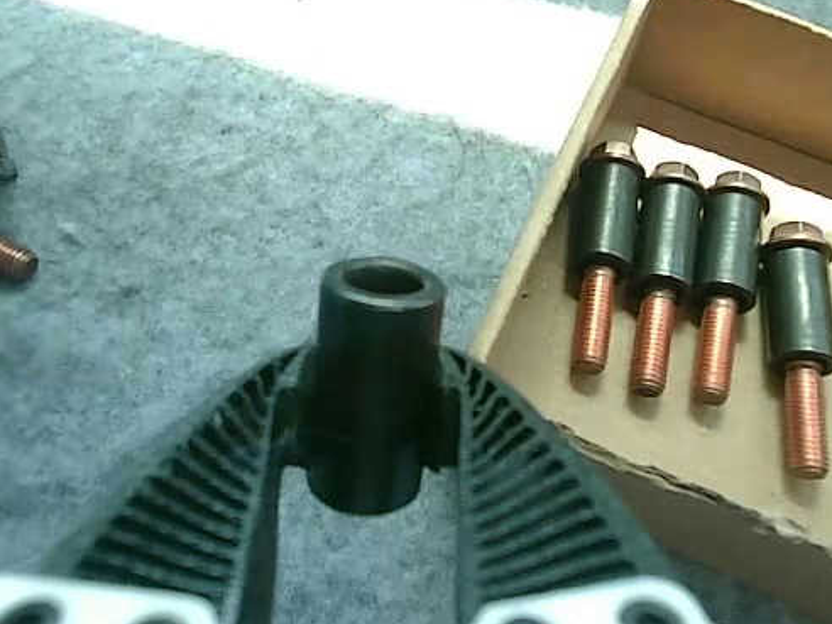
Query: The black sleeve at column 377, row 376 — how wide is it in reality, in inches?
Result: 1
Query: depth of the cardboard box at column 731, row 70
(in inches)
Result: 10
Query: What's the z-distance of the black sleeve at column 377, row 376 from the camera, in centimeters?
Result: 11
